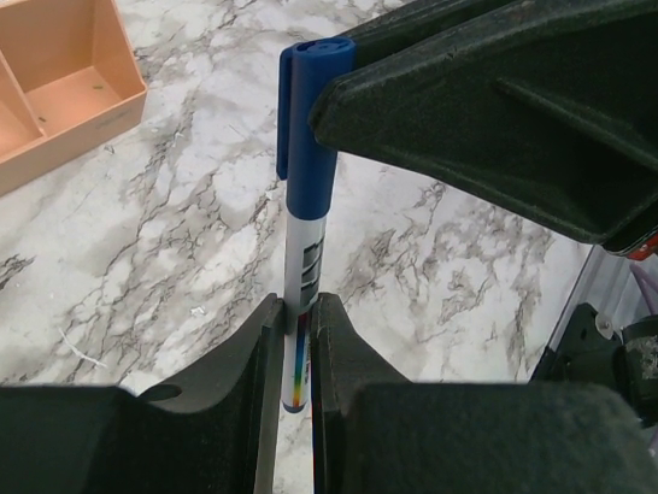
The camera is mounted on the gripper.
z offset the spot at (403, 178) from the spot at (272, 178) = 75 millimeters
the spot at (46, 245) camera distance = 319 millimeters
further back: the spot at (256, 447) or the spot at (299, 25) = the spot at (299, 25)
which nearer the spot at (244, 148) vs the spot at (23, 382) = the spot at (23, 382)
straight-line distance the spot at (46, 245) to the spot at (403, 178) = 332 millimeters
